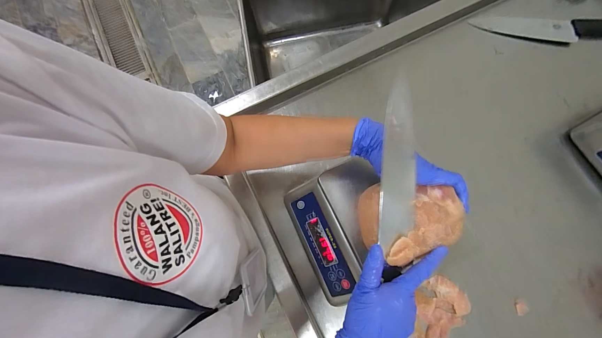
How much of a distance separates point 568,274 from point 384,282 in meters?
0.47

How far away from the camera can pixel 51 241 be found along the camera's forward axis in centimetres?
14.8

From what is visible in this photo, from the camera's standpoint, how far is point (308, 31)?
1.24m

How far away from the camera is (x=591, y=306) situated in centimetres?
50.8

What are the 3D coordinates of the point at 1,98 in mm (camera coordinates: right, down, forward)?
(-166, -39, 145)

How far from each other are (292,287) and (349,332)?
18.1cm

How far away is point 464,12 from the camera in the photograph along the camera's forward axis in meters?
0.59

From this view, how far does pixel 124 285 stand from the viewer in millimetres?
175

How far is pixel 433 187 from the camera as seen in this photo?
33.6 centimetres

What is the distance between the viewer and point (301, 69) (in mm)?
551

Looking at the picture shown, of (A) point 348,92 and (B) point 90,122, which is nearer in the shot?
(B) point 90,122

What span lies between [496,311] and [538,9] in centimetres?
71.1

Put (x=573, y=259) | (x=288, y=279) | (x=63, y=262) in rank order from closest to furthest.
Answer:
(x=63, y=262), (x=288, y=279), (x=573, y=259)

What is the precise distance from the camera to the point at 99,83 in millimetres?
200

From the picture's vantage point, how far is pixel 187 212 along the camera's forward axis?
0.810 ft

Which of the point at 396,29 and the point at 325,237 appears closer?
the point at 325,237

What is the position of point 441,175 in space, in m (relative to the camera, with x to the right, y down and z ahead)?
(0.181, 0.008, 0.339)

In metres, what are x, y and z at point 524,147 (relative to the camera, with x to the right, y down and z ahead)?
(0.482, -0.046, 0.567)

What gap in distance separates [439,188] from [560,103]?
1.624 ft

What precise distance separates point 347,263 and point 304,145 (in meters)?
0.22

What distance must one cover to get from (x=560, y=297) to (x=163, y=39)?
79.82 inches

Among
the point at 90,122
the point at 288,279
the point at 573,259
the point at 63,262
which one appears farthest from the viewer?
the point at 573,259

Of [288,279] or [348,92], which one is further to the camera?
[348,92]
